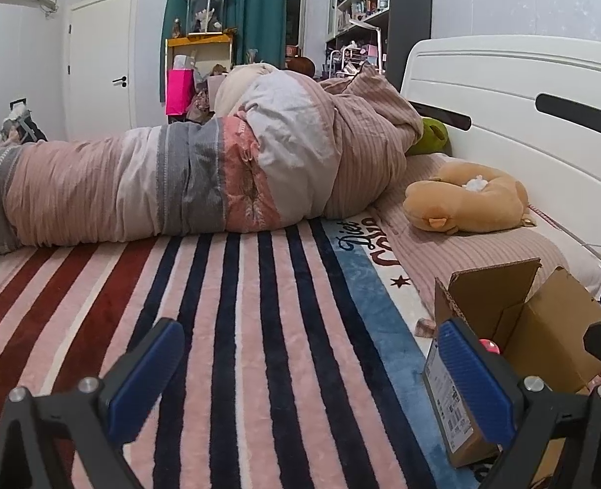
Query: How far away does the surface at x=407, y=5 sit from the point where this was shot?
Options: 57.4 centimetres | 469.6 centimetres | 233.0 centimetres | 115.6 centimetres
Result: 115.6 centimetres
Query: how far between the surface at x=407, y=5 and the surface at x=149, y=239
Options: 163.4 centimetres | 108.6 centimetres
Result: 163.4 centimetres
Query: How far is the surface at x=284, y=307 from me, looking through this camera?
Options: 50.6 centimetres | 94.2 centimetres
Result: 50.6 centimetres
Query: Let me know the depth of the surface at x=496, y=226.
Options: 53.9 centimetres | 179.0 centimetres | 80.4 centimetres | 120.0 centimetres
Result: 53.9 centimetres
